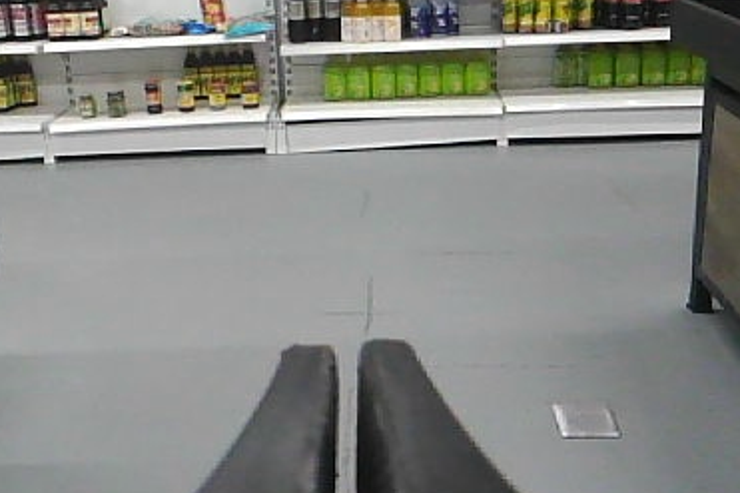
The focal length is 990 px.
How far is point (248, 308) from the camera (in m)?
2.508
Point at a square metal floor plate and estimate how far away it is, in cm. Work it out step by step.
Pixel: (577, 420)
Opposite edges: (557, 421), (617, 421)
Span in the image = 617 - 557 = 60 px
Real span ≈ 11.4 cm
Distance = focal length × real span / span in the image = 990 × 11.4 / 60 = 188.1 cm
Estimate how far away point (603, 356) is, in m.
2.181
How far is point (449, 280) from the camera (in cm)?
262.1
